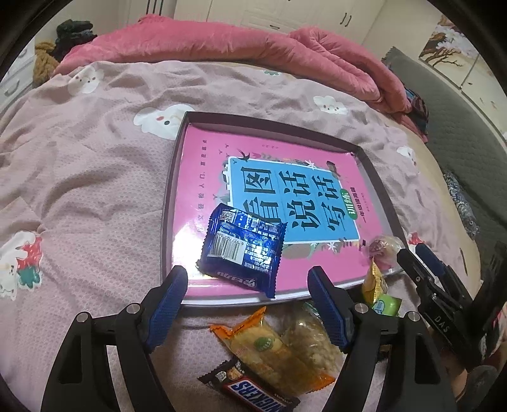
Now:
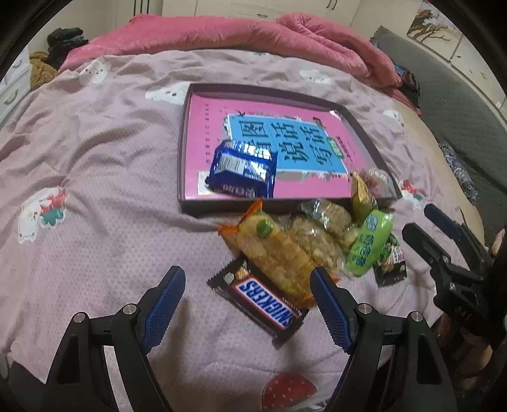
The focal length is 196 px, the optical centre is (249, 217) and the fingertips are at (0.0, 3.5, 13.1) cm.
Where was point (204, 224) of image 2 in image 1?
[194, 325]
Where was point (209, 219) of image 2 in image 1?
[199, 319]
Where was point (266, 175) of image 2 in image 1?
[270, 263]
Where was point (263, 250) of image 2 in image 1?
[259, 359]
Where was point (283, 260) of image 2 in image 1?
[280, 369]
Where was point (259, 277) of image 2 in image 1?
[253, 378]
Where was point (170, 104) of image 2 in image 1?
[160, 138]
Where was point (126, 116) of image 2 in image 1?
[106, 153]
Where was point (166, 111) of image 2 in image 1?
[153, 150]
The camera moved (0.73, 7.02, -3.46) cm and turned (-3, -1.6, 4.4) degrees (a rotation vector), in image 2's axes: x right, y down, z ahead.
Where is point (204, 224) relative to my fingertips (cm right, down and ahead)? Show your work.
In image 1: (194, 325)
Lens distortion: too large to triangulate
Depth ≈ 16.8 cm
Right of the camera ≈ -4.0 cm
Down from the camera ≈ 0.7 cm
From the fingertips = (right, down, depth) − fingertips = (-4.0, 0.7, 16.8) − (0.0, 3.5, 13.1) = (-4.0, -2.8, 3.7) cm
Between the fingers? no
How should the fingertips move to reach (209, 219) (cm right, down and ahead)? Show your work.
In image 1: (199, 319)
Lens distortion: too large to triangulate
Depth ≈ 17.0 cm
Right of the camera = (x − centre x) × depth / focal length = (209 − 249) × 17.0 / 196 = -3.5 cm
Down from the camera = (y − centre y) × depth / focal length = (219 − 217) × 17.0 / 196 = 0.2 cm
From the fingertips = (right, down, depth) − fingertips = (-3.5, 0.2, 17.0) − (0.0, 3.5, 13.1) = (-3.5, -3.3, 3.9) cm
Between the fingers? no
